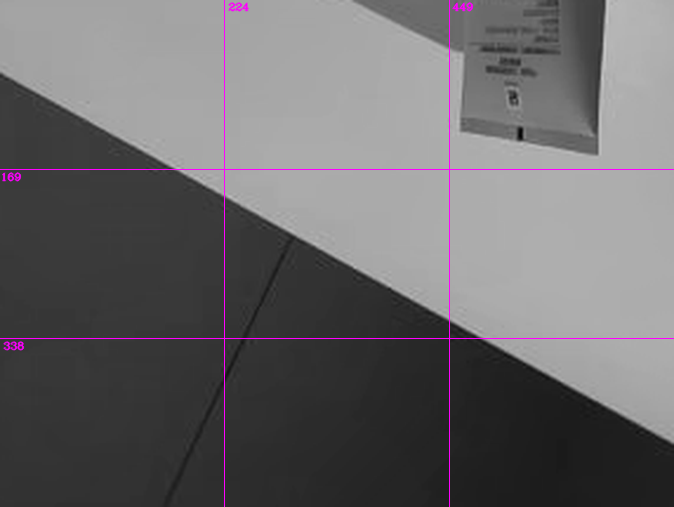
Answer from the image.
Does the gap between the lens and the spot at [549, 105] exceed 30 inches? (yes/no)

No.

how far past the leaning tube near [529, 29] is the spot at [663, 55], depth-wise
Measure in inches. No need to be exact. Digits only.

8

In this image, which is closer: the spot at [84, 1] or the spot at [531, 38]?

spot at [531, 38]

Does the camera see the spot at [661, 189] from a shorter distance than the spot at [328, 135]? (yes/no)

Yes.

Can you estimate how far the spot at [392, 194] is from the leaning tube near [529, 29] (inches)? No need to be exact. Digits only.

18

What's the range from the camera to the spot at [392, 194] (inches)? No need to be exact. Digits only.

31

